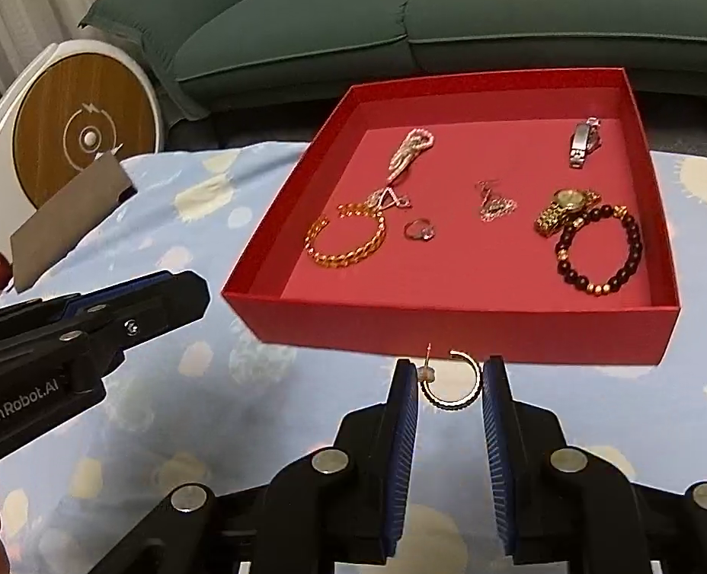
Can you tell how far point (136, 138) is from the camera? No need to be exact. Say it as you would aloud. One hundred sixteen centimetres
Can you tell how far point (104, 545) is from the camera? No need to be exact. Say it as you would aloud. Twenty-four centimetres
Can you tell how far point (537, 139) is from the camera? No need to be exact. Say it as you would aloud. Thirty-four centimetres
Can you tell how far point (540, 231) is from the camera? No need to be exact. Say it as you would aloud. Twenty-eight centimetres
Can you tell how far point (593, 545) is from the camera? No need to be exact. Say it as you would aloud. Five centimetres
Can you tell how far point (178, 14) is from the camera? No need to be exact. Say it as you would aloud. One hundred twelve centimetres
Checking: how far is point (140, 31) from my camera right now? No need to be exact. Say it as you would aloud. One hundred nine centimetres
